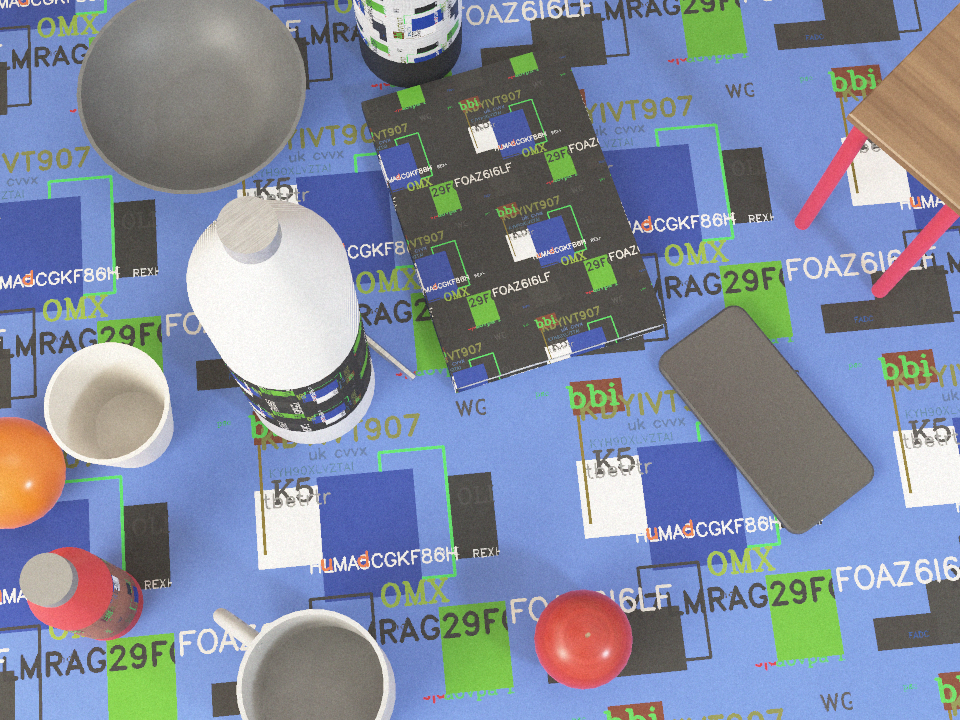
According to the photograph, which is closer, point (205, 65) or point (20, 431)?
point (20, 431)

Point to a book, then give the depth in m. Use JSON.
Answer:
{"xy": [511, 217], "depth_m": 1.018}

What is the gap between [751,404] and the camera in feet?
3.25

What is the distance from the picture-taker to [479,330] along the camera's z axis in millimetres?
995

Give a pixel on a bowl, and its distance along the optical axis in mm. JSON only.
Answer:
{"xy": [191, 92], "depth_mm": 1051}

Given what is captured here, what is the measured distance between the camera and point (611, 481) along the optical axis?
983 mm

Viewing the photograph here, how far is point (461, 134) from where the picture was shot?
1.03m

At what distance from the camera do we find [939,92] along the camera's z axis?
0.85 m

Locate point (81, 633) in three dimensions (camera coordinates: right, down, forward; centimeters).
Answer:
(-24.7, 17.0, 89.0)

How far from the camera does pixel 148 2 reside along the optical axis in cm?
102.8

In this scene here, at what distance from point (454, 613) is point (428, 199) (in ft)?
0.95

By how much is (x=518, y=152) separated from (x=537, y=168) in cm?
1.8

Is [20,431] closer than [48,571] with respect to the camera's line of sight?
No

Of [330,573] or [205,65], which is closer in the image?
[330,573]

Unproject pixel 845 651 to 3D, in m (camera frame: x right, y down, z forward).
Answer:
(0.243, 0.194, 0.955)

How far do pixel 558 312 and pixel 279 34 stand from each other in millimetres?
283

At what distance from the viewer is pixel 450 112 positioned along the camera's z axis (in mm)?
1038

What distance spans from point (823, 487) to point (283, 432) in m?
0.37

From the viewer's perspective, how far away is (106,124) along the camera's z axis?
3.350ft
